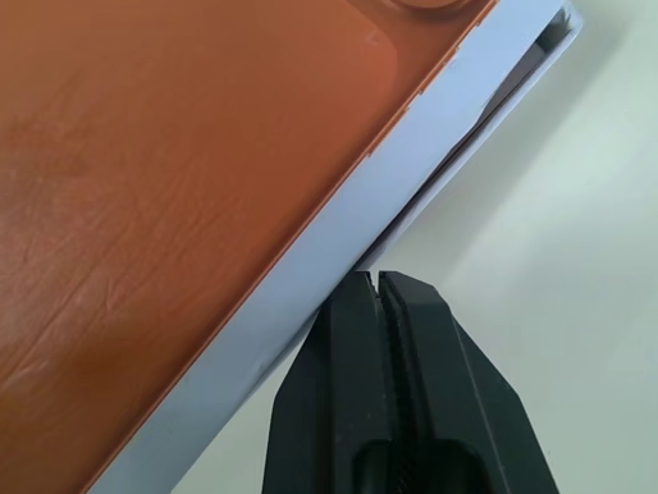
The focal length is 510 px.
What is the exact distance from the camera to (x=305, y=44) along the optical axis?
87 millimetres

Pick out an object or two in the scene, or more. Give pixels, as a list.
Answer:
- white box (528, 74)

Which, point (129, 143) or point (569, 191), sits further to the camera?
point (569, 191)

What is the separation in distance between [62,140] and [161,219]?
0.072ft

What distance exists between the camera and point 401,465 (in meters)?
0.06

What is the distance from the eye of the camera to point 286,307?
3.19 inches

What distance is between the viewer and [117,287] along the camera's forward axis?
0.264ft

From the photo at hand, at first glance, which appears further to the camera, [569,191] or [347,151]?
[569,191]

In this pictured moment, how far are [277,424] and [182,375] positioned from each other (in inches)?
0.85

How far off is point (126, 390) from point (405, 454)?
4.4 cm

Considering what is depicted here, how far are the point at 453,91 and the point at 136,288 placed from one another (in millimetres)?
61

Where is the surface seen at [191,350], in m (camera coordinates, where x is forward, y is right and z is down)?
(0.080, -0.022, 0.016)

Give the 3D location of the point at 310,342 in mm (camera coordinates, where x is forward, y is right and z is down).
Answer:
(76, -3, 14)

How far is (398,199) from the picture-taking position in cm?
8.6

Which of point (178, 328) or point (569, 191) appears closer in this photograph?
point (178, 328)

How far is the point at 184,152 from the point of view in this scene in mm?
84

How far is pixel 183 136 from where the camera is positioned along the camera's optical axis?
0.09 metres

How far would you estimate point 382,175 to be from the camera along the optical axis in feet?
0.27
